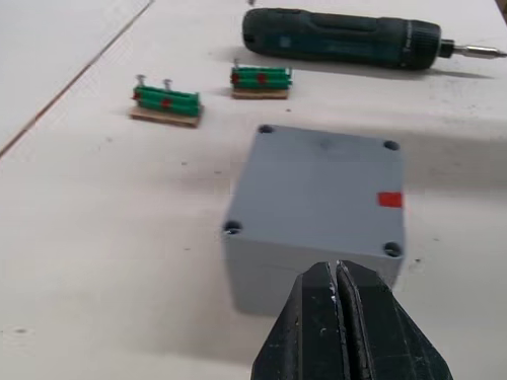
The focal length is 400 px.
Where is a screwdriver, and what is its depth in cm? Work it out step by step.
Pixel: (347, 36)
Endpoints: (373, 64), (377, 19)
Size in the image = √((377 − 373)² + (64 − 19)²) = 45 px
True size ≈ 3.5 cm
Depth = focal length × true size ÷ size in the image = 400 × 3.5 ÷ 45 = 31.1 cm
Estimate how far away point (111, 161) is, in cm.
25.4
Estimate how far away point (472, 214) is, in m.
0.242
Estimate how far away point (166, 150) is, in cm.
26.3
